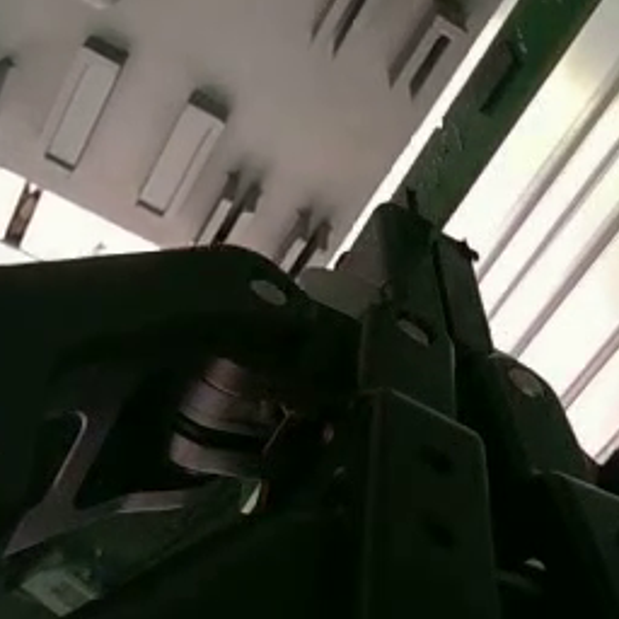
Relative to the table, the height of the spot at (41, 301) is 312 millimeters.
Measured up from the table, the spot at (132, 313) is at 309 millimeters.
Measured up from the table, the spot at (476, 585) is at 337 millimeters.
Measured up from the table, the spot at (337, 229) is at 0 millimeters.
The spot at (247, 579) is 339 millimeters above the table.
